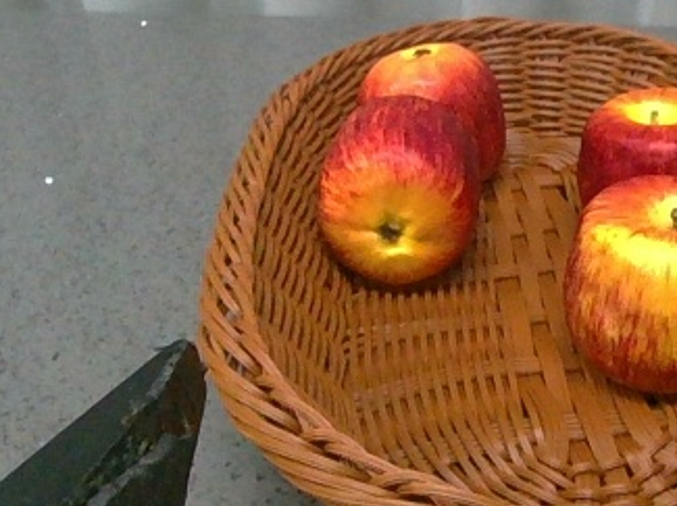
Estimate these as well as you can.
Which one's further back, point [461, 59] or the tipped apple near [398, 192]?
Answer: point [461, 59]
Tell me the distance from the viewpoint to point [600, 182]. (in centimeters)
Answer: 33
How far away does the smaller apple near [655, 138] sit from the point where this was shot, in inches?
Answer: 12
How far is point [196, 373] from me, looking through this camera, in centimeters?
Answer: 10
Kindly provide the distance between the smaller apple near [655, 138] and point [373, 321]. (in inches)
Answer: 5
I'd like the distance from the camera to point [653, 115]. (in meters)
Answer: 0.32
